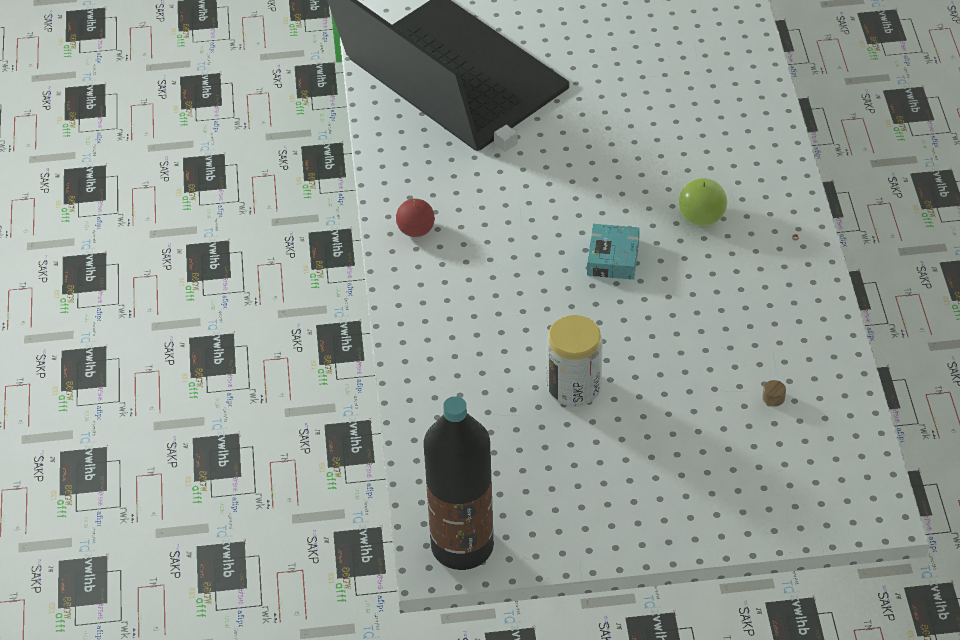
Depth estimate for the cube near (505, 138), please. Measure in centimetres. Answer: 360 centimeters
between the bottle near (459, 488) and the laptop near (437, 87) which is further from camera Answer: the laptop
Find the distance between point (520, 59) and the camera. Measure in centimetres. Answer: 374 centimeters
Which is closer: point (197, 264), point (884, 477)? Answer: point (884, 477)
